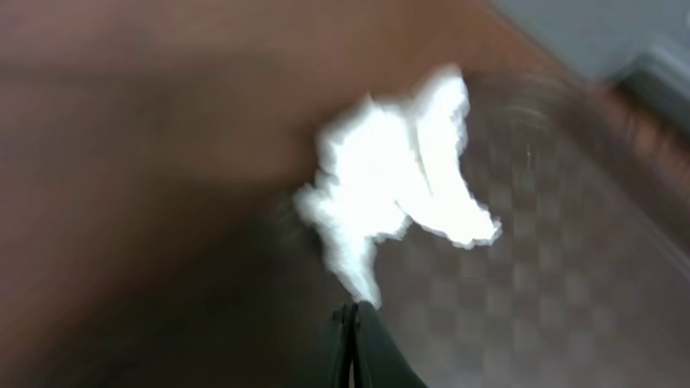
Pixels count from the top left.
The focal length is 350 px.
> Is the point at [527, 184] less than 9 centimeters away from where the picture was taken? Reply YES or NO.
NO
> How much distance separates the camera from the point at [273, 240] (centimetres)? Tell me briefly.
In camera coordinates, the point at [273, 240] has a depth of 16.0 centimeters.
> Estimate the camera's range to the point at [299, 123]. (Unit: centimetres) Tell me briefly.
In this image, the depth of the point at [299, 123] is roughly 18.5 centimeters.
> Where along the depth axis is the point at [326, 78], counting from the camera (centimetres)? Tell me briefly.
The estimated depth of the point at [326, 78] from the camera is 19.7 centimeters.
